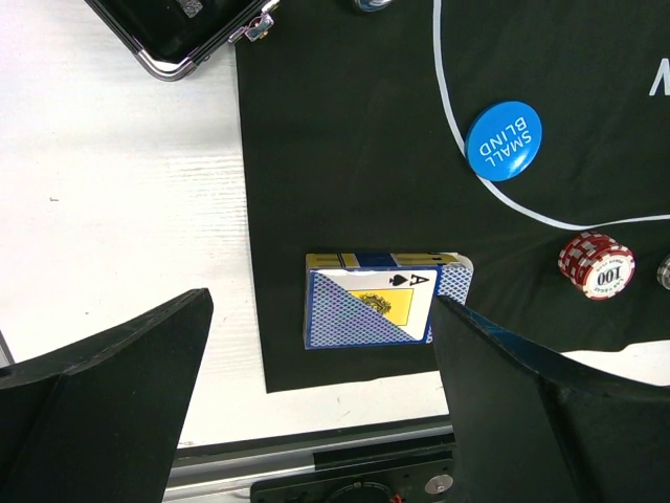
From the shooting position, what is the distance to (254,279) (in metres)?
0.28

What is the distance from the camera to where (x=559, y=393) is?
2.59 inches

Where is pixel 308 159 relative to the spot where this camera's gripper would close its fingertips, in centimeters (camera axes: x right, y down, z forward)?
(-1.0, -7.5, 10.0)

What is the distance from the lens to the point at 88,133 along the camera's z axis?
22.2 cm

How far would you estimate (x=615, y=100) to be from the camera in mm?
264

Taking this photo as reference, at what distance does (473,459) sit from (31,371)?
4.00 inches

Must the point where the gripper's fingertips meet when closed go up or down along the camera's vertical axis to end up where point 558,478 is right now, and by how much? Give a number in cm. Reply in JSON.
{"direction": "down", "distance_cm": 1.9}

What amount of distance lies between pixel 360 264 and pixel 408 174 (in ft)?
0.22

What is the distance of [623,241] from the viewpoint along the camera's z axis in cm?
31.9

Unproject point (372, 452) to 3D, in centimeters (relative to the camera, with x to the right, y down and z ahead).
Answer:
(3.8, 18.9, 39.6)

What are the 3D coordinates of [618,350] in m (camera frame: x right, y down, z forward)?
(0.265, 0.088, 0.378)

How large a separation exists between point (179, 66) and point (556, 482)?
200 millimetres

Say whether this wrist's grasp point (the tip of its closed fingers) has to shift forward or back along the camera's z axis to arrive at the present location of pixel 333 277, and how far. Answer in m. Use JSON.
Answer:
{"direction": "forward", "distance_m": 0.118}

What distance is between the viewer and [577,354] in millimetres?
373

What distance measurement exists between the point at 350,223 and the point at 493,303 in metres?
0.14

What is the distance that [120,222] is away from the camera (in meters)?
0.25

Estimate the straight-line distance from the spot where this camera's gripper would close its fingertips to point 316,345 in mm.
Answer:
148

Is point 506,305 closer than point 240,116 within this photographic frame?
No

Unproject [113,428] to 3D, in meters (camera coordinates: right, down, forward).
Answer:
(-0.047, 0.036, 0.087)

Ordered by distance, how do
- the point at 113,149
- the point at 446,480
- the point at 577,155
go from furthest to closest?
the point at 446,480
the point at 577,155
the point at 113,149

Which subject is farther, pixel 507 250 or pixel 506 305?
pixel 506 305

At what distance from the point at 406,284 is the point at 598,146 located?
0.528ft

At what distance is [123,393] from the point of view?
0.297 ft

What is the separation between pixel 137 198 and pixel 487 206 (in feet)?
0.74

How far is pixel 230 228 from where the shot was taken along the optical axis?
0.858 ft

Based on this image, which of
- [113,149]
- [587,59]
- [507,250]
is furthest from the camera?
[507,250]

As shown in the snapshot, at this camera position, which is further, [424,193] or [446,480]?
[446,480]
